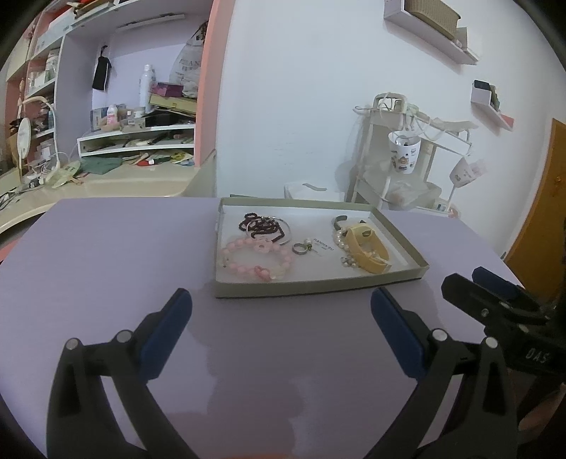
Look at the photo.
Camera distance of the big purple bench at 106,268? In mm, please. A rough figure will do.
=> From the look of it, the big purple bench at 106,268 is 208 mm from the camera.
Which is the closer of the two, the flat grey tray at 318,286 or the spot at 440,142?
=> In the comparison between the flat grey tray at 318,286 and the spot at 440,142, the closer to the camera is the flat grey tray at 318,286.
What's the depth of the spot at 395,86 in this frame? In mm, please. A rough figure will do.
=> The camera's distance to the spot at 395,86 comes out to 676 mm.
